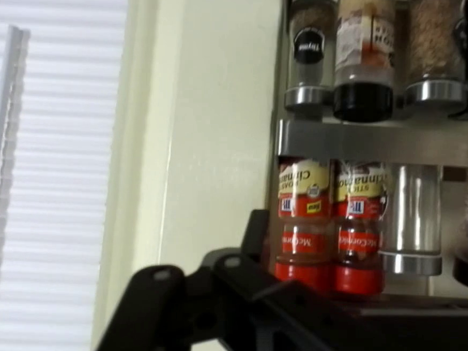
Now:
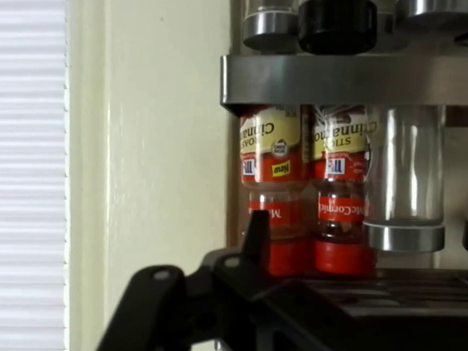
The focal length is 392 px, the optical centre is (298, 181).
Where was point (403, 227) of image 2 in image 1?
[410, 255]
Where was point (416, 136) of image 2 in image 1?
[420, 186]
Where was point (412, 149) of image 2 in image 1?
[417, 196]
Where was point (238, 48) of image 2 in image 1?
[278, 110]
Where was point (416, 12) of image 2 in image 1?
[422, 97]
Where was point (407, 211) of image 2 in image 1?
[413, 243]
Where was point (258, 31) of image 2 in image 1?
[298, 100]
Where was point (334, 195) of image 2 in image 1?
[352, 229]
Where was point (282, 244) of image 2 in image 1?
[307, 267]
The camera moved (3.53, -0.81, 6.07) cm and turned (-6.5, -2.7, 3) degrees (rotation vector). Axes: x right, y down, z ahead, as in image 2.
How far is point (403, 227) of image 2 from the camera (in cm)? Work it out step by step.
In image 1: (410, 255)
Lens distortion: small
With the camera's turn undone = (410, 255) rotated by (6.5, 2.7, -3) degrees = (431, 204)
Parallax in x = 431 - 403 = 28 px
Pixels from centre = 431 - 298 = 133 px
Depth = (focal length × move right - pixels from centre × move ahead) / parallax = (392 × 3.53 - 133 × 6.07) / 28 = (1383.76 - 807.31) / 28 = 576.45 / 28 = 20.6 cm
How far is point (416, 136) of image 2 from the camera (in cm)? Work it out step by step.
In image 1: (420, 186)
Lens distortion: small
With the camera's turn undone = (420, 186) rotated by (6.5, 2.7, -3) degrees = (440, 134)
Parallax in x = 440 - 416 = 24 px
Pixels from centre = 440 - 298 = 142 px
Depth = (focal length × move right - pixels from centre × move ahead) / parallax = (392 × 3.53 - 142 × 6.07) / 24 = (1383.76 - 861.94) / 24 = 521.82 / 24 = 21.7 cm
